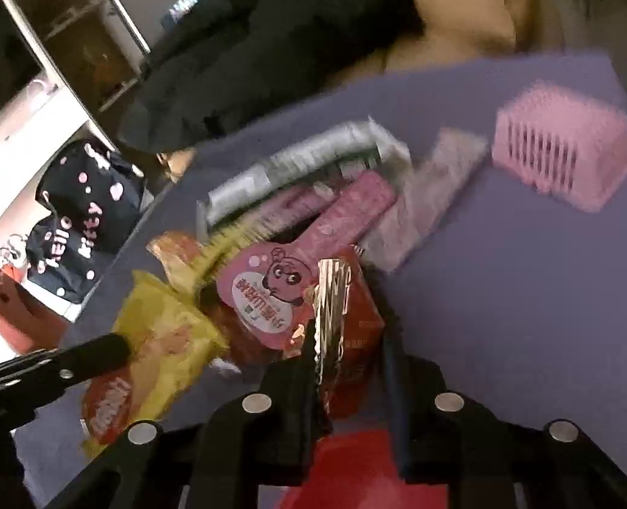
Depth to the spot at (356,171), please. Report lengths in mm. Just the number.
Answer:
247
Estimate how far the spot at (39,279) lies from the spot at (218,415) in the physical scene. Report lengths in mm. Just the number.
Answer:
1866
Straight-line distance, the spot at (287,175) to the spot at (312,135), in mm? Just the number.
Answer:
129
Which has the larger depth value, the spot at (287,175) or the spot at (477,158)?
Answer:
spot at (287,175)
what depth is the spot at (328,311) at
Report lengths in mm. Just the number.
Answer:
101
How far back from the lens is the spot at (39,279), in mm? Just the number.
Answer:
1427
How far off is the spot at (218,415) from whoever took this picture, in mm? Just the number.
Answer:
75
